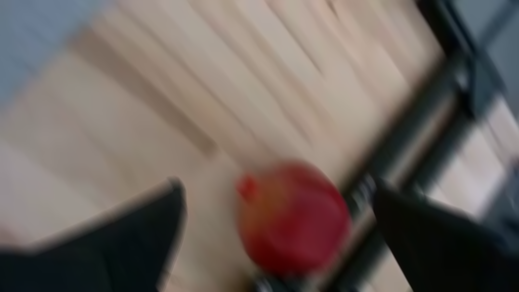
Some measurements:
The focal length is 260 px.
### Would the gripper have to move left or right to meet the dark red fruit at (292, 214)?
Should be right.

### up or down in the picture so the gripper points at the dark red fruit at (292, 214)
Direction: down.

